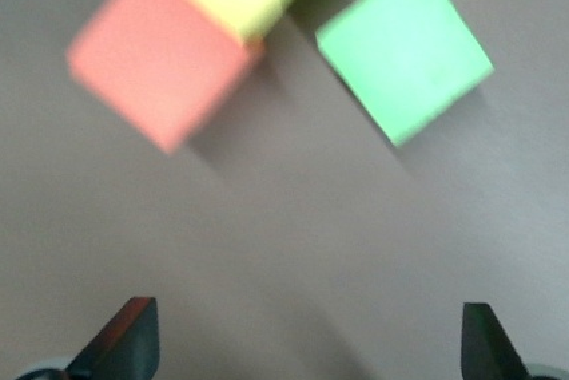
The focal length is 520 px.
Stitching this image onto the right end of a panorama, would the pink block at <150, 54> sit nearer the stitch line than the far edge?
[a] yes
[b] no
[a]

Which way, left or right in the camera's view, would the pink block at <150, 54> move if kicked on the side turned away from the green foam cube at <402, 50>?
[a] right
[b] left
[a]

